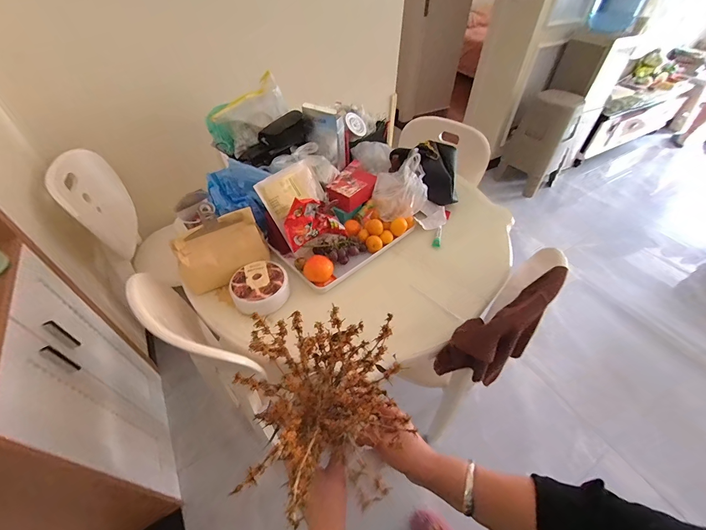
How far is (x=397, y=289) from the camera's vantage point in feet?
2.781

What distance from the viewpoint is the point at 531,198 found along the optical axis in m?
2.110

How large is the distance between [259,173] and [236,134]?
25.4cm

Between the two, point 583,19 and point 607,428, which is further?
point 583,19

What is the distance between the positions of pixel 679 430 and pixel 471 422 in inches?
39.04

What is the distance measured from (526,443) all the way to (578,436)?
0.203 meters

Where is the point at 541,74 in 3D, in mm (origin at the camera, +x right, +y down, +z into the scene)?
(1074, -1083, 1783)

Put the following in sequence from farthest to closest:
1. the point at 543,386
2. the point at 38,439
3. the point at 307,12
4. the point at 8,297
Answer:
the point at 307,12 → the point at 543,386 → the point at 8,297 → the point at 38,439

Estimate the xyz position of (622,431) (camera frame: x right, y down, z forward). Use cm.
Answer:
(105.3, 65.1, 122.5)

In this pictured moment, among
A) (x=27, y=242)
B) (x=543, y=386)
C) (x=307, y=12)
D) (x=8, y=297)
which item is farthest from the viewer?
(x=307, y=12)

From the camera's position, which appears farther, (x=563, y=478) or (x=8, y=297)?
(x=563, y=478)

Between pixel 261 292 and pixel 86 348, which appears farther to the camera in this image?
pixel 86 348

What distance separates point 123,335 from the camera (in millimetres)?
1166

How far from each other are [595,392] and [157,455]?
1.731 meters

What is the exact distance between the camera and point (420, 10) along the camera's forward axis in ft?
7.419

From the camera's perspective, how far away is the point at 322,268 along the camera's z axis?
812mm

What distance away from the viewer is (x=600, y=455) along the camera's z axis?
3.901 ft

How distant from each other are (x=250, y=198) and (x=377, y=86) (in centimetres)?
106.9

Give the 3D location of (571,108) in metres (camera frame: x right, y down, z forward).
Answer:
(1.206, -0.863, 1.733)

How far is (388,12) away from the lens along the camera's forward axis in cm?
134.6

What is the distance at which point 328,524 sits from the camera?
365 mm

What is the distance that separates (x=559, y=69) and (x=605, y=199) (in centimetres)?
97.3

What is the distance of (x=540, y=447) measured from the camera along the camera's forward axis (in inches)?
47.93
